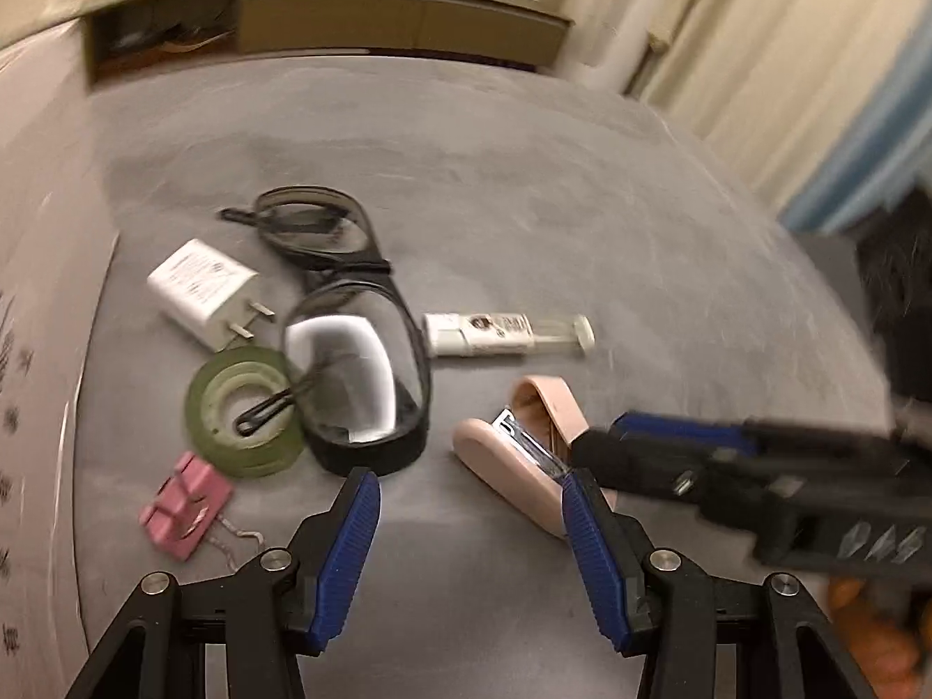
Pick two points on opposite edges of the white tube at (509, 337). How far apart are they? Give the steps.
True size ≈ 1.9 cm
Endpoints: (509, 313), (509, 355)
Size in pixels = 355 - 313 = 42 px
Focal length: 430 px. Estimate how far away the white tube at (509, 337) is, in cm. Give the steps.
Distance from the camera = focal length * true size / size in pixels = 430 * 1.9 / 42 = 19.5 cm
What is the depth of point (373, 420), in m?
0.139
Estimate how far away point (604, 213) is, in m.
0.288
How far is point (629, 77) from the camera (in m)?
1.438
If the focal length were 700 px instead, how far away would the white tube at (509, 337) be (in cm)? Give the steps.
Distance from the camera = focal length * true size / size in pixels = 700 * 1.9 / 42 = 31.7 cm
